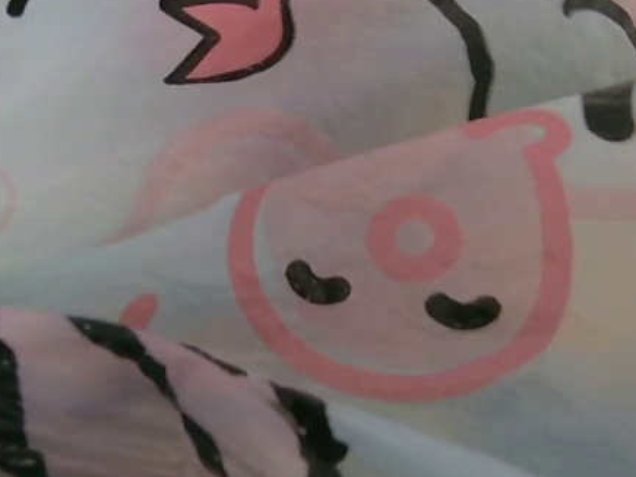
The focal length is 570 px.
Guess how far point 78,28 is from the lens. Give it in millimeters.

about 167 mm

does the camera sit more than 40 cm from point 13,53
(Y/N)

N

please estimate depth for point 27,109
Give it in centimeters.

about 16.4 cm

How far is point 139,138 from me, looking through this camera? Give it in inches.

about 6.5 in

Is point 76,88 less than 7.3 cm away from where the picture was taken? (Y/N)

N

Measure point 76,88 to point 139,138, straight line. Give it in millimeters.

about 24 mm

